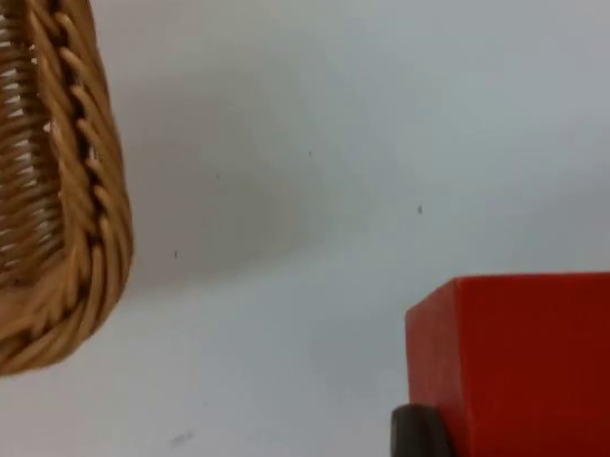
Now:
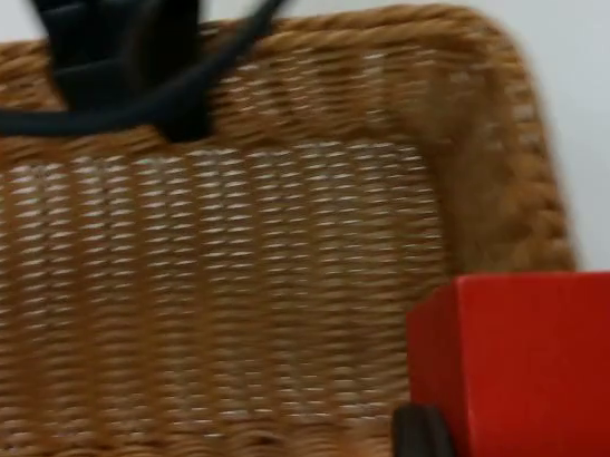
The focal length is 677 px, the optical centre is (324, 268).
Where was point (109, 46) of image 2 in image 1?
out of view
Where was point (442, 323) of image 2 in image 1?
on the gripper
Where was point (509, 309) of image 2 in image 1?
moved
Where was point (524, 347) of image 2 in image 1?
moved
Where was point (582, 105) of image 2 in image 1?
out of view
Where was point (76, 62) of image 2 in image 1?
out of view
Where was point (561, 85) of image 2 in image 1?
out of view
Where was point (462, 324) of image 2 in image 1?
on the gripper
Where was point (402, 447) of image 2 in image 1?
on the gripper
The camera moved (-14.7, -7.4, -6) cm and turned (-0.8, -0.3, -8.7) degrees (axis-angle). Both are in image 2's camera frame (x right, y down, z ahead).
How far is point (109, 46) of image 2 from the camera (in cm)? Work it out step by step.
Same point in image 1: out of view, so can't triangulate
Estimated depth ~ 20.4 cm
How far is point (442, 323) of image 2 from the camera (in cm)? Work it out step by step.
Same point in image 1: it moves with the camera, so can't triangulate
Estimated depth ~ 10.5 cm
